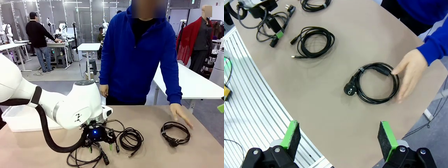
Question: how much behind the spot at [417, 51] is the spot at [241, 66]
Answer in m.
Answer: Approximately 0.298 m.

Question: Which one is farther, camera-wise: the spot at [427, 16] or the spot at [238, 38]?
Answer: The more distant is the spot at [238, 38].

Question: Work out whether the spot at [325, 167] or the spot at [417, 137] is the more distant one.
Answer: The spot at [417, 137] lies farther out.

